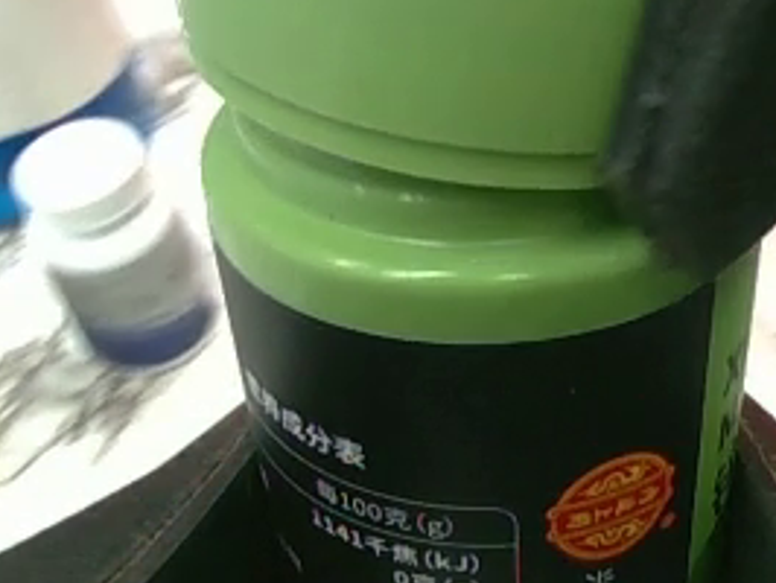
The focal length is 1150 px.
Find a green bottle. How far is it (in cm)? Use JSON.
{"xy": [497, 392], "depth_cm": 8.8}
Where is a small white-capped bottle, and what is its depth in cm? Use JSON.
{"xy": [126, 266], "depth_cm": 37.4}
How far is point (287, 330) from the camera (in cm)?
9.0
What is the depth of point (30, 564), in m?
0.088
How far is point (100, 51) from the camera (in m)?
0.447
